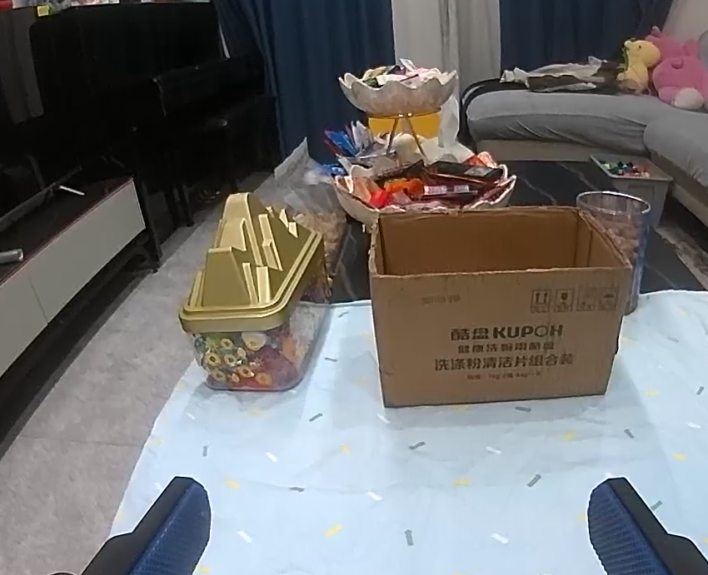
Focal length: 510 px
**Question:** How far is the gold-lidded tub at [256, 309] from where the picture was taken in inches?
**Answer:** 19.9

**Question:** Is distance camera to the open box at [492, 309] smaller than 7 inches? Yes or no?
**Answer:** No.

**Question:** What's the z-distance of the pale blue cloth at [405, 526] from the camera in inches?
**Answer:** 14.8

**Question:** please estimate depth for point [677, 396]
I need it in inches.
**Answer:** 17.8

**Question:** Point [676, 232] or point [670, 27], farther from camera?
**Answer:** point [670, 27]

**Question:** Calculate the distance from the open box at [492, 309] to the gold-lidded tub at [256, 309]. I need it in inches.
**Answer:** 9.0

